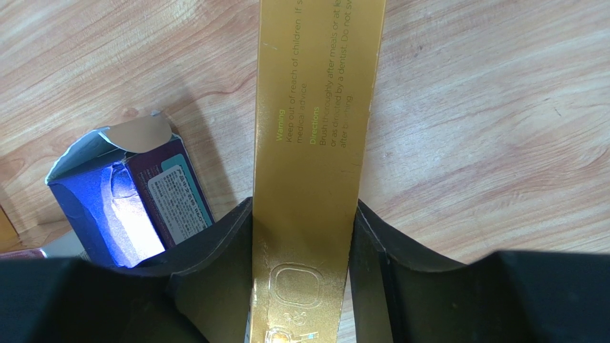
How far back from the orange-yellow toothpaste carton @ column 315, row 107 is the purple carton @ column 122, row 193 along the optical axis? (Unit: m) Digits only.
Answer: 0.020
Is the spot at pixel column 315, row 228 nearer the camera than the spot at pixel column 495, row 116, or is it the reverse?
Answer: spot at pixel column 315, row 228
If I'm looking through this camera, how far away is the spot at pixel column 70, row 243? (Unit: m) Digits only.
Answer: 0.160
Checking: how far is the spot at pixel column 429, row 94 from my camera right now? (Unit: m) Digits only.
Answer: 0.143
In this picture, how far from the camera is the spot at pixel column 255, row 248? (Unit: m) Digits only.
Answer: 0.122
